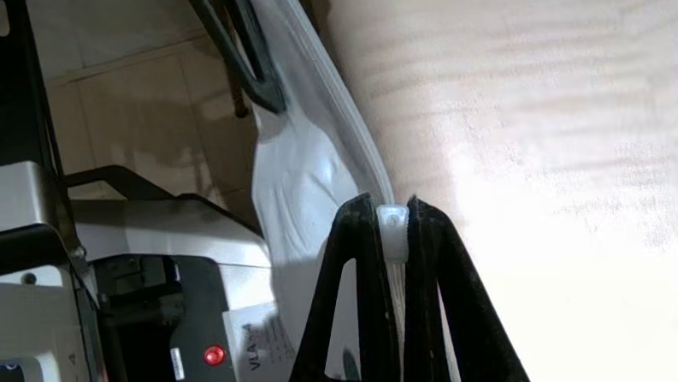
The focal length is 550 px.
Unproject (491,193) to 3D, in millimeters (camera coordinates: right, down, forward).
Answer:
(69, 1, 250)

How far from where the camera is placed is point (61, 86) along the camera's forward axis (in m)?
1.117

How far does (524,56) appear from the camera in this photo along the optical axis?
26.5 centimetres

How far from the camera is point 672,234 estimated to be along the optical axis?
0.245m

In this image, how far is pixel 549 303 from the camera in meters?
0.238

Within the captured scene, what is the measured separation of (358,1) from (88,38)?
40.44 inches

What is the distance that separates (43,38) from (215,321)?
768 mm

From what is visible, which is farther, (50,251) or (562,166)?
(50,251)

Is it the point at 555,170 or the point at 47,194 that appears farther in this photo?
the point at 47,194

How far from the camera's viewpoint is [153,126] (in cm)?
108.8

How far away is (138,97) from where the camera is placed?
110.5cm

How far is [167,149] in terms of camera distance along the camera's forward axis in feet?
3.525

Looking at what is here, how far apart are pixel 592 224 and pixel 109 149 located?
3.308 feet

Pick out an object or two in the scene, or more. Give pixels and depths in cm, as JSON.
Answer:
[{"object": "tabletop", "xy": [606, 181], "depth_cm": 25.1}]

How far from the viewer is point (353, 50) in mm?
281

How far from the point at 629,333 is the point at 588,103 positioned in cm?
10.7

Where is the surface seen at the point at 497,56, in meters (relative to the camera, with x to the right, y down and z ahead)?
(0.075, -0.063, 0.265)

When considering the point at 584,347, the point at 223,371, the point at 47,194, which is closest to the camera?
the point at 584,347
